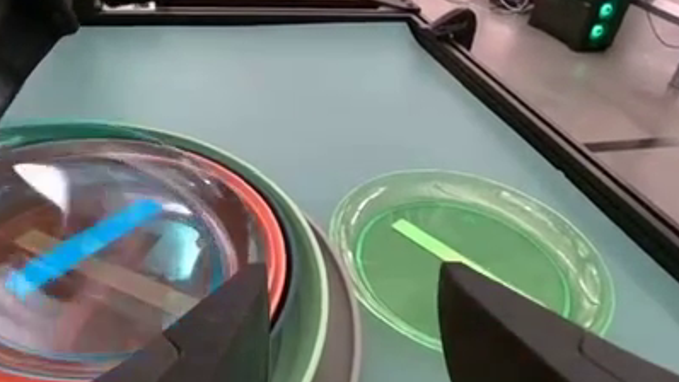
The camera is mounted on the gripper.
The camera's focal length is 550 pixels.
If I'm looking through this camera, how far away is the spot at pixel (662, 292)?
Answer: 33.0 centimetres
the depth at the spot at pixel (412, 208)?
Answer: 35.7 centimetres
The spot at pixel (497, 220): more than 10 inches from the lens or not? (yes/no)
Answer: Yes
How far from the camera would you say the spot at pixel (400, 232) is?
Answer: 33.7 centimetres
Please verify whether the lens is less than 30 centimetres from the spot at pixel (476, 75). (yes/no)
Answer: No
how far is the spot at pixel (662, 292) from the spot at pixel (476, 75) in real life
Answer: 25.9 centimetres
